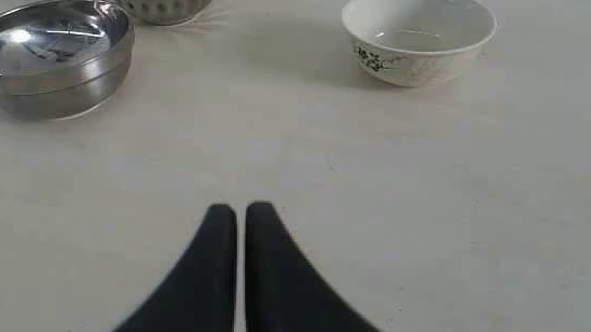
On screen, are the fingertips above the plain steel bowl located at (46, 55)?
no

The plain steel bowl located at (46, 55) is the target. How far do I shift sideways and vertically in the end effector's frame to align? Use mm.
172 mm to the left / 59 mm down

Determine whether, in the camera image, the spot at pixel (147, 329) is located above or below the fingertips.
below

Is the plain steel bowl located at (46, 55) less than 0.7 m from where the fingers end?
yes

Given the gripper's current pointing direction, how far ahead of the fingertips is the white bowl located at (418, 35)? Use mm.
400 mm

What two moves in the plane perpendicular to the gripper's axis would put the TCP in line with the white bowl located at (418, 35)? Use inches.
6.8 in to the right / 2.0 in down

